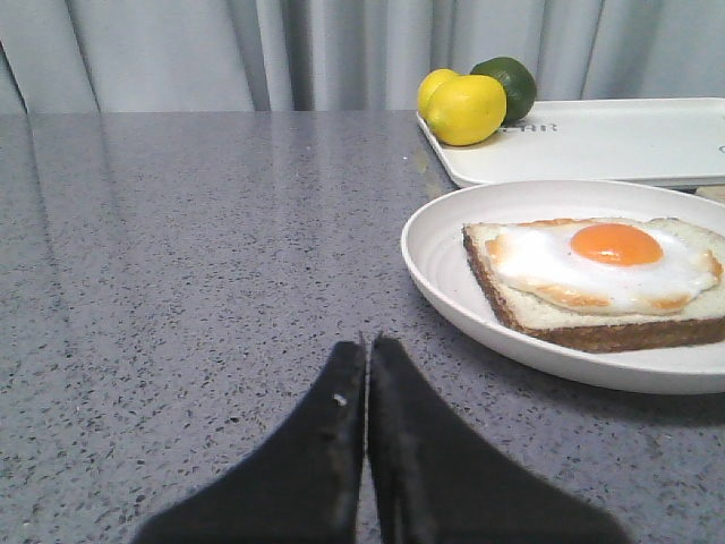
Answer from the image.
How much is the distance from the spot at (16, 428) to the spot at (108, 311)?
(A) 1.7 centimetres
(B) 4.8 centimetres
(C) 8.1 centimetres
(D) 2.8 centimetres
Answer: (C)
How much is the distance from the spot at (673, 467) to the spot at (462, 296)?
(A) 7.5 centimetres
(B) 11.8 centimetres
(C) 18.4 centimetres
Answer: (B)
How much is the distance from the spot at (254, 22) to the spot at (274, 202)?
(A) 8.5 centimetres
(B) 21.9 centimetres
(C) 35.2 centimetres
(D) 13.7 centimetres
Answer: (C)
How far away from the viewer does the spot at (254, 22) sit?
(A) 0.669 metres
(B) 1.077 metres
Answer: (A)
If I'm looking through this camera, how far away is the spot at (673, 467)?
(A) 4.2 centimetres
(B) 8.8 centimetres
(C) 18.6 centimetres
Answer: (C)
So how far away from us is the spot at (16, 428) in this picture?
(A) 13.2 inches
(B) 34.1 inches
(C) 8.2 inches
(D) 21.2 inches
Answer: (C)
